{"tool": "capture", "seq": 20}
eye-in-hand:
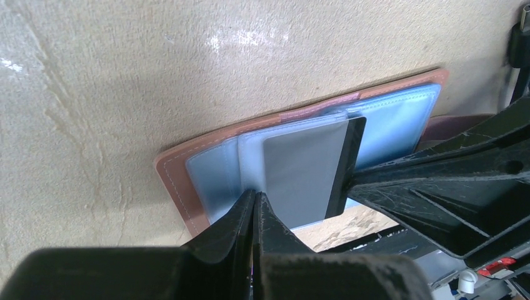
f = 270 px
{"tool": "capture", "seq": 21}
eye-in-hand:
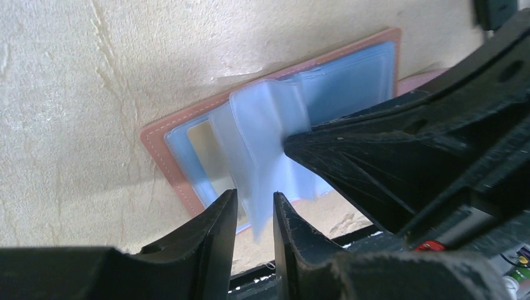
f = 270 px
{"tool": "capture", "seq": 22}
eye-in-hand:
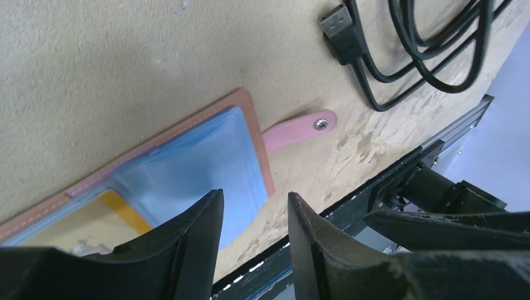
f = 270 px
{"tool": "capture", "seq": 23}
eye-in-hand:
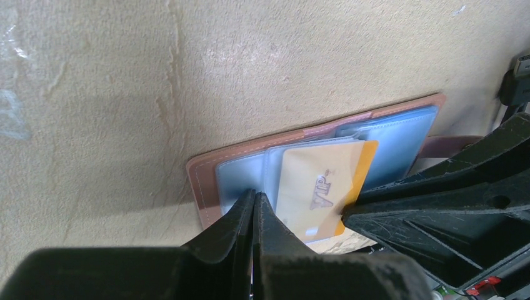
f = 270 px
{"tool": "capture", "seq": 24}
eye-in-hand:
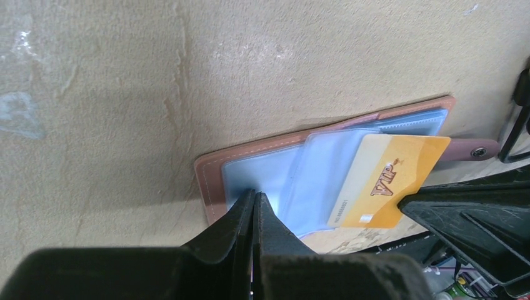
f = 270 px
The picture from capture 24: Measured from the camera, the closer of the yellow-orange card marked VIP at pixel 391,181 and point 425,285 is point 425,285.
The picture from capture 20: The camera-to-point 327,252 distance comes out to 270 mm.
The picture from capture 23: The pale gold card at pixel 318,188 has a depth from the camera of 161 mm.
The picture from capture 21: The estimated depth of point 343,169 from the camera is 148 mm.
